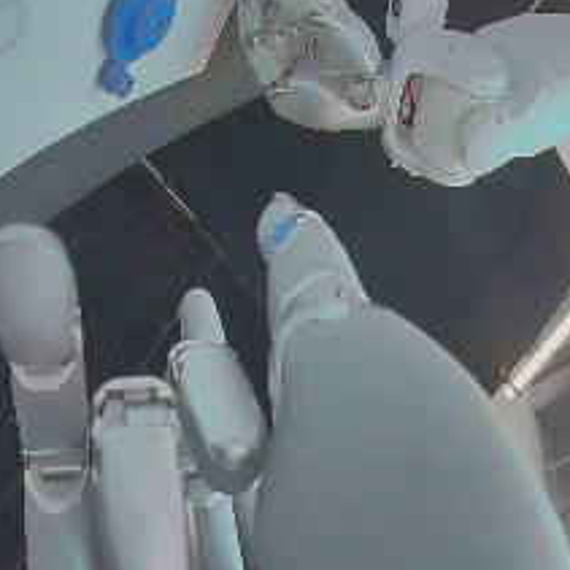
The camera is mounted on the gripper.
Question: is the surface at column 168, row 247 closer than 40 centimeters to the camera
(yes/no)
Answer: no

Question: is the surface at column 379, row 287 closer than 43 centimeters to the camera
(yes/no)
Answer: no

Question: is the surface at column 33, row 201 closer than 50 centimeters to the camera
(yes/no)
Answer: yes

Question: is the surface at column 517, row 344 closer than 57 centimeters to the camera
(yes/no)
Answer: no

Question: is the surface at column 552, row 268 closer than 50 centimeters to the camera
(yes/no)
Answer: no

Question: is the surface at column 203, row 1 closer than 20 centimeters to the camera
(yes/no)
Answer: no

